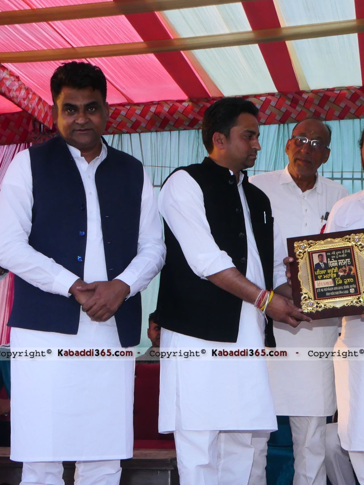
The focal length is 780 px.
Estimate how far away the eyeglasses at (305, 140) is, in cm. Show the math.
Edges: (289, 139), (323, 144)
True size ≈ 13.3 cm
Size in pixels = √((323 - 289)² + (144 - 139)²) = 34 px
Depth = focal length · true size / size in pixels = 780 · 13.3 / 34 = 305.1 cm
